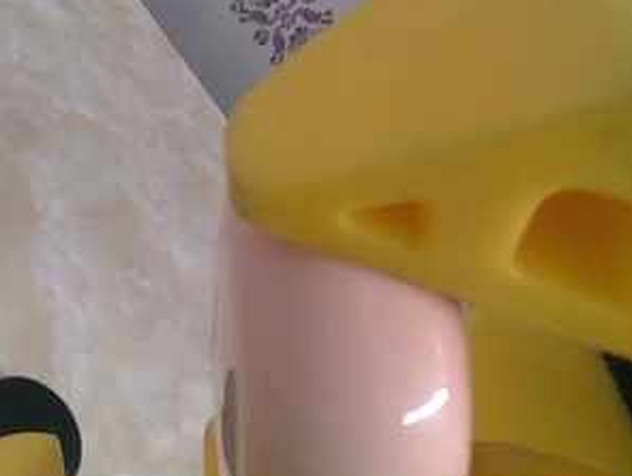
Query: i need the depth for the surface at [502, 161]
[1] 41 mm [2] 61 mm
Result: [2] 61 mm
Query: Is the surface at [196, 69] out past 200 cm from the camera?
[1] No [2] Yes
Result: [1] No
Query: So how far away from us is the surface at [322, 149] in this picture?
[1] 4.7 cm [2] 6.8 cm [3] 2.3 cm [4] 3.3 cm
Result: [2] 6.8 cm
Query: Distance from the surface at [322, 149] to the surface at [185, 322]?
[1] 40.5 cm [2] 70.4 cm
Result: [1] 40.5 cm
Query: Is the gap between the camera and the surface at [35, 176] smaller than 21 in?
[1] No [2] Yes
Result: [2] Yes
